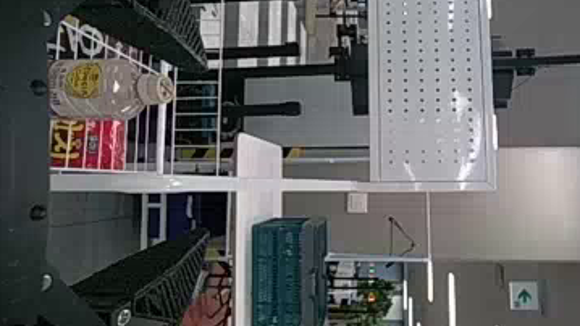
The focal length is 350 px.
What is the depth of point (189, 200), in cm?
175.4
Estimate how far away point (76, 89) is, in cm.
31.0
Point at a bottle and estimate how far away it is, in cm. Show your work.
Location: (100, 89)
Edge pixels: (111, 60), (111, 118)
Size in the image = 118 - 60 = 58 px
Actual size ≈ 5.4 cm
Distance from the camera = focal length * actual size / size in the image = 350 * 5.4 / 58 = 32.6 cm
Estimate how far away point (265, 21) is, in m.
4.25
